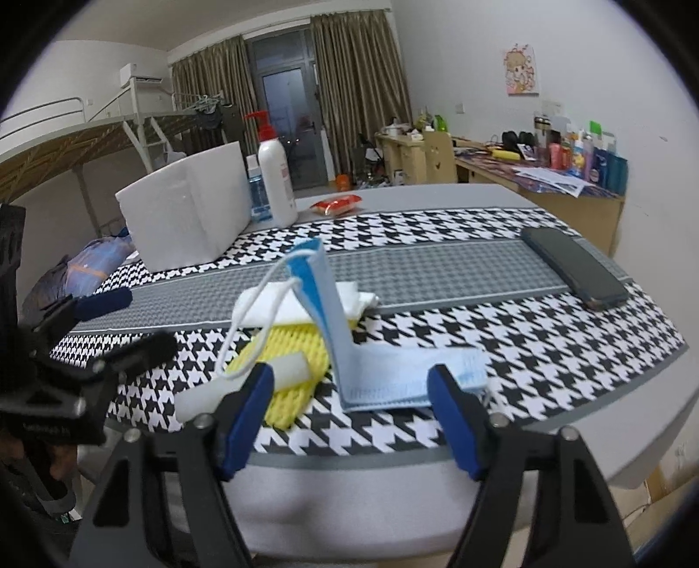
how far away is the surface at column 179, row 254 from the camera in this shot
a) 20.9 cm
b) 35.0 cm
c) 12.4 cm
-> b)
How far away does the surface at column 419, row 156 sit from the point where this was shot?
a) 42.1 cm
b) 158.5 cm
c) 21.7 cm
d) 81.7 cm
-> b)
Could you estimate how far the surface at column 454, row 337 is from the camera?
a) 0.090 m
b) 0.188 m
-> b)
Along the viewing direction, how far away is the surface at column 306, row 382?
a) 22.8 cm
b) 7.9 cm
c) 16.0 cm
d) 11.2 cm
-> c)
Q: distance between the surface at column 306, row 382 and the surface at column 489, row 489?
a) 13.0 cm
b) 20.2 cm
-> a)
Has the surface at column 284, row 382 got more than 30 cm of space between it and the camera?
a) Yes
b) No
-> b)
